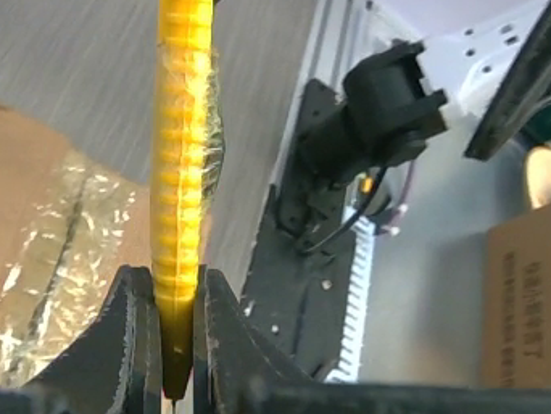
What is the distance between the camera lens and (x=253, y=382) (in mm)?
80

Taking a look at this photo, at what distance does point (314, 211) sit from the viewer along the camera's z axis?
1.973 feet

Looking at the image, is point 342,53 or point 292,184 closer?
point 292,184

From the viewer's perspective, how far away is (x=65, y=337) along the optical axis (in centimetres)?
30.5

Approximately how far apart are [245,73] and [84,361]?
57.3 cm

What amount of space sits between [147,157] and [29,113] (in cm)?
10.2

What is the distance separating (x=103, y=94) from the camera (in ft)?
1.680

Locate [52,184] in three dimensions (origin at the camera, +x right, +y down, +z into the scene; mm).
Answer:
(-122, -12, 333)

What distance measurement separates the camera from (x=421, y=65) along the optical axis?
0.525 meters

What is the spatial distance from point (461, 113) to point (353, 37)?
0.307 meters

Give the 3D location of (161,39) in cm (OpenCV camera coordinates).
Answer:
(-1.9, -2.9, 10.6)

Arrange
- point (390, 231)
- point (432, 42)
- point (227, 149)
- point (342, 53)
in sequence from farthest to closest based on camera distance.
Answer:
point (342, 53), point (390, 231), point (227, 149), point (432, 42)

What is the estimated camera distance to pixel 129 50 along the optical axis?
55.1cm

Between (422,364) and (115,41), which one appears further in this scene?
(422,364)

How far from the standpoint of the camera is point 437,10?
84.1 cm

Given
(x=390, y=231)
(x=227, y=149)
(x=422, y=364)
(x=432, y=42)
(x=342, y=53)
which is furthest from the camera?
(x=342, y=53)

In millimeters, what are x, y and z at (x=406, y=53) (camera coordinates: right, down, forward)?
(104, -123, 526)

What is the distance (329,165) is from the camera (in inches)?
23.83

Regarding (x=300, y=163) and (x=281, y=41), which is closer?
(x=300, y=163)

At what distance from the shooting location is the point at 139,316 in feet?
0.342

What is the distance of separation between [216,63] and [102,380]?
56.4 centimetres

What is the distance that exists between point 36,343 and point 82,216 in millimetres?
76

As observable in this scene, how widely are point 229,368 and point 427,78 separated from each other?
1.543 feet
